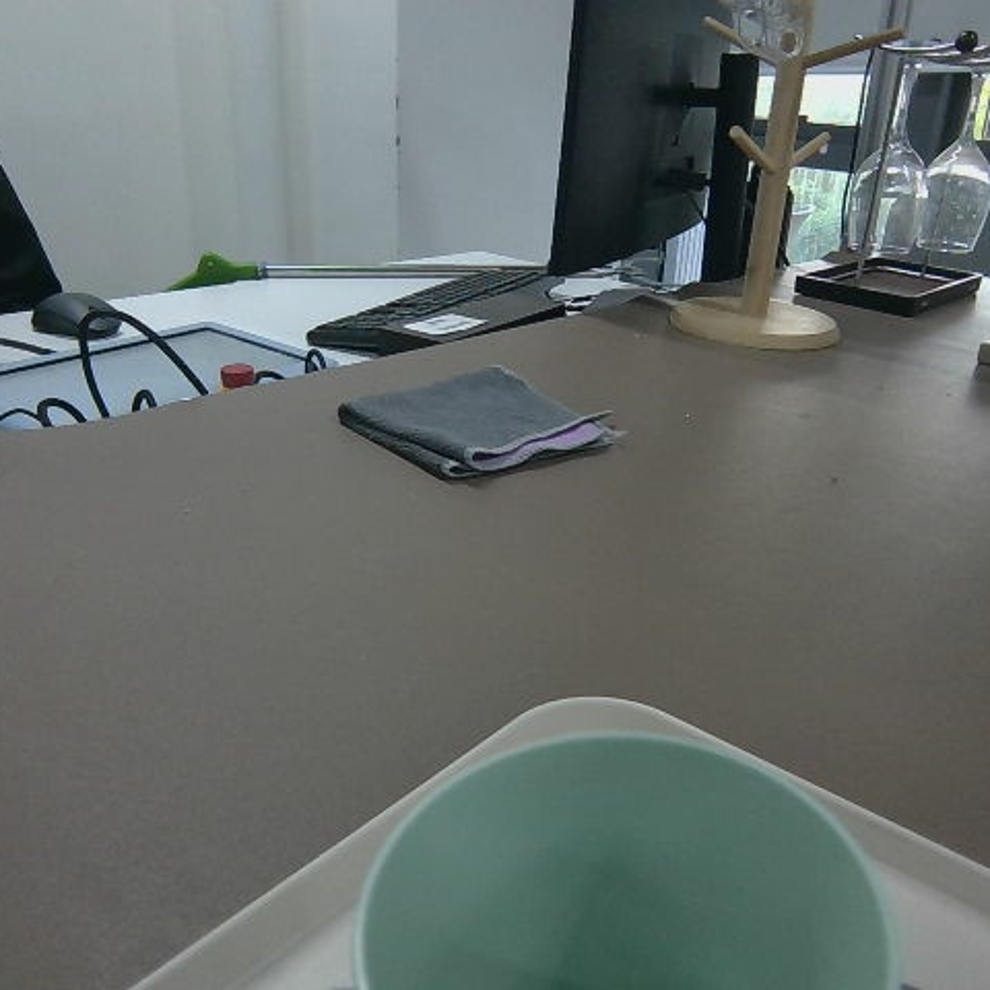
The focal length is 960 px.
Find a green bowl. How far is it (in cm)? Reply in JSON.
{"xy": [584, 861], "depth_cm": 19.7}
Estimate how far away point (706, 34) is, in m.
1.03
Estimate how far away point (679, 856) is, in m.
0.19
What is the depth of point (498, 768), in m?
0.18
